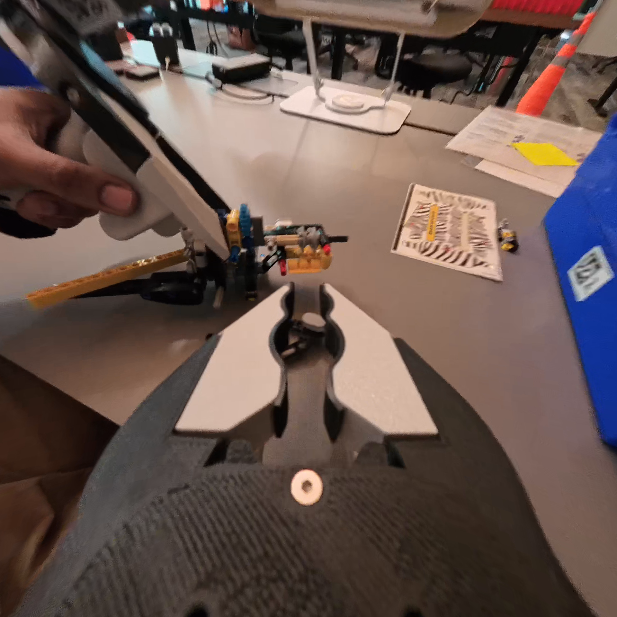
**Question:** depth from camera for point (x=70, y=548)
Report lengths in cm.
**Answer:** 4.5cm

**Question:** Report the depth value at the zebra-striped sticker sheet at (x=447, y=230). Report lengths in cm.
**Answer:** 29.0cm

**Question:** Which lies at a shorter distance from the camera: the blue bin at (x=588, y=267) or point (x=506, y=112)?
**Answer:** the blue bin at (x=588, y=267)

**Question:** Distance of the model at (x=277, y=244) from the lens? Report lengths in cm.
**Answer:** 18.8cm

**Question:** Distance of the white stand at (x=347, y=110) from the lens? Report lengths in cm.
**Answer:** 47.1cm

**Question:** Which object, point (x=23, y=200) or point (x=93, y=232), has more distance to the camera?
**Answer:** point (x=93, y=232)

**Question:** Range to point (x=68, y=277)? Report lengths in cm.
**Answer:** 22.0cm

